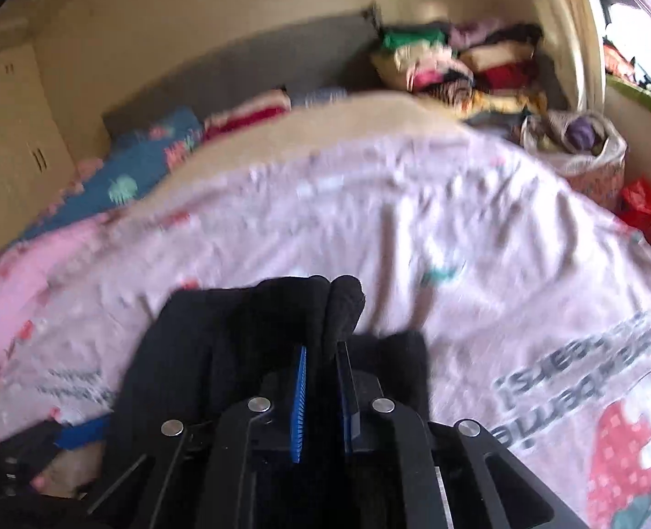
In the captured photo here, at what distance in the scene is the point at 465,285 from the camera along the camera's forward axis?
21.3 centimetres

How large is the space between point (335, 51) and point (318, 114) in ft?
2.472

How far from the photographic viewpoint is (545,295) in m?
0.178

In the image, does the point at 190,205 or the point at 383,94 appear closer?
the point at 190,205

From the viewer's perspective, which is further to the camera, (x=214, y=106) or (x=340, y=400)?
(x=214, y=106)

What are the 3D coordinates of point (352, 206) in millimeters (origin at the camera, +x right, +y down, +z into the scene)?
(36, -75, 361)

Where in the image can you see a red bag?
(643, 204)

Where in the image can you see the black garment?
(240, 328)

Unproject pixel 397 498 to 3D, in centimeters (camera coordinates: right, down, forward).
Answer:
(1.6, 5.0, 4.4)

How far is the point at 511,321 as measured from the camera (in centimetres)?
17.5

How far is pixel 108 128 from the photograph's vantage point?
60.92 inches

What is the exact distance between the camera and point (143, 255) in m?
0.424

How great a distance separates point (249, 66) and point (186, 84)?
0.469 m

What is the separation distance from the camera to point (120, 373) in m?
0.228

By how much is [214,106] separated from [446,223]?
5.999 ft

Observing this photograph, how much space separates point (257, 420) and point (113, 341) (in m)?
0.328

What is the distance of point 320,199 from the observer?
0.403 meters

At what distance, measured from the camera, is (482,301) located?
0.197 meters

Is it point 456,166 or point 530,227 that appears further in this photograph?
point 456,166
